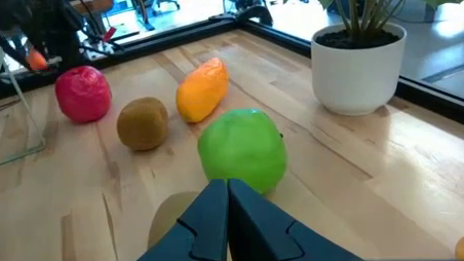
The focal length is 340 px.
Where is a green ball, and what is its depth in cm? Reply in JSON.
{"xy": [241, 150], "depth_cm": 26.3}
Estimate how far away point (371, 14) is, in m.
0.338
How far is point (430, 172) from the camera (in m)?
0.289
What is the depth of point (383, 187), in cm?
28.4
